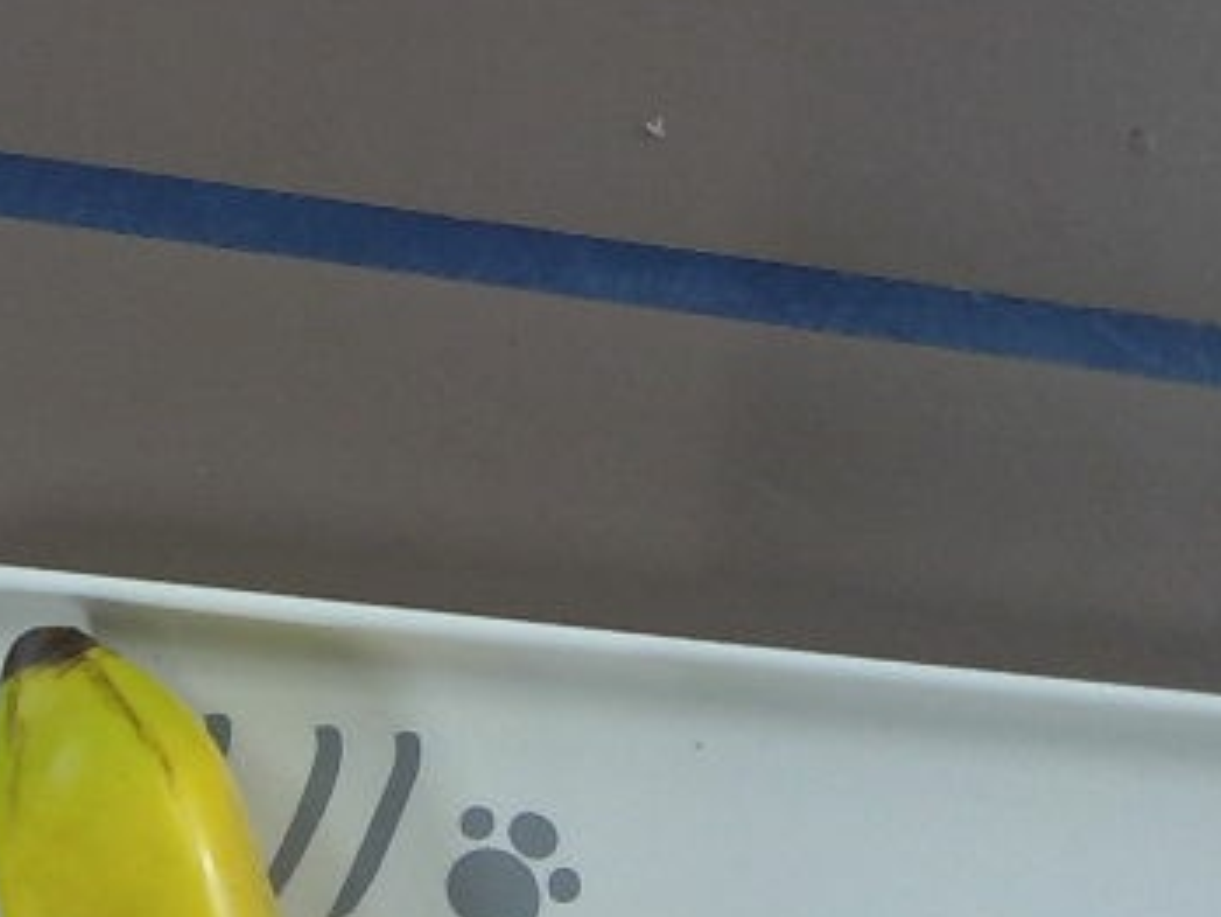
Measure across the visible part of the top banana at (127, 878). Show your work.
Real span ≈ 3.3 cm
Edges: (0, 912), (254, 845)
Apparent span = sqrt((254 - 0)^2 + (912 - 845)^2) = 263 px
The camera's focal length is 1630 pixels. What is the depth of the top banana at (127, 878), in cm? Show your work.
Depth = focal length * real span / apparent span = 1630 * 3.3 / 263 = 20.5 cm
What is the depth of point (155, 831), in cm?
21.0
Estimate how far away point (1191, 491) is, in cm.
25.7
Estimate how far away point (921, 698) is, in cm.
24.7
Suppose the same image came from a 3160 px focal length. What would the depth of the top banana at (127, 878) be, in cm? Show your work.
Depth = focal length * real span / apparent span = 3160 * 3.3 / 263 = 39.7 cm
